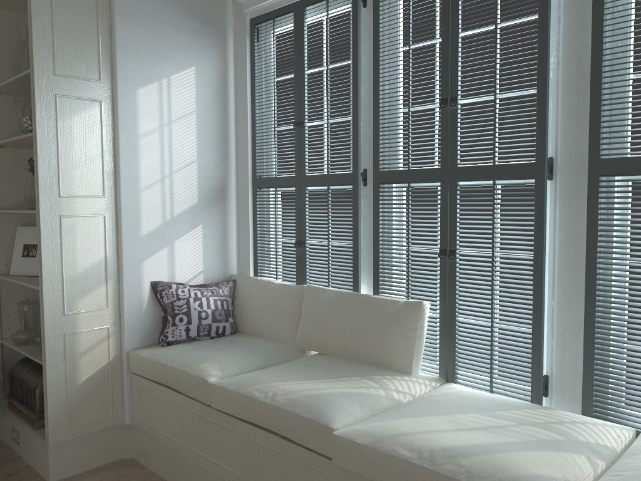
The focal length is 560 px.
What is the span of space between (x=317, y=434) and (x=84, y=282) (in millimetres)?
1594

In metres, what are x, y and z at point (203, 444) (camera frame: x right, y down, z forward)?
(-0.55, 0.96, 2.62)

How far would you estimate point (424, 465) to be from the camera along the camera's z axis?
171 centimetres

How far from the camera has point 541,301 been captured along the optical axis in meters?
2.20

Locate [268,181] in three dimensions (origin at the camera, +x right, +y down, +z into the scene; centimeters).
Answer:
(-31, -35, 332)

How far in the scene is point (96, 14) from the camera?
9.56ft

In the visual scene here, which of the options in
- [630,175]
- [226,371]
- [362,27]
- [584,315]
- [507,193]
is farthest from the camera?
[362,27]

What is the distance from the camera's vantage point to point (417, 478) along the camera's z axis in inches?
67.7

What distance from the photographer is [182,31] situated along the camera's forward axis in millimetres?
3241

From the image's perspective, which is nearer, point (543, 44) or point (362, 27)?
point (543, 44)

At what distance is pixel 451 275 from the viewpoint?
8.16ft

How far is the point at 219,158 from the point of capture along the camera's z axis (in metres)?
3.46

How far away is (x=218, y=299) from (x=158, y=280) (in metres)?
0.36

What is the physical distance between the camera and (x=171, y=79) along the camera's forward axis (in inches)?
126

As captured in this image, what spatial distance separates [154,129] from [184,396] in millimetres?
1483

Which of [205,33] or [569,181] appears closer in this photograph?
[569,181]

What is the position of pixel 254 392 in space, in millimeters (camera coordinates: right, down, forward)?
(-281, 646, 2362)

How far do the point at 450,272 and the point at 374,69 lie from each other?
1060 mm

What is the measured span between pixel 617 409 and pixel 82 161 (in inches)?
106

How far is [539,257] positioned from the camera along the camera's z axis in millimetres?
2201

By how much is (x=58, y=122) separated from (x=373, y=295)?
5.94ft

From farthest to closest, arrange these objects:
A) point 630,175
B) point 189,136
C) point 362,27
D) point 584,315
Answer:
point 189,136 → point 362,27 → point 584,315 → point 630,175

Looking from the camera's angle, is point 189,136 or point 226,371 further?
point 189,136
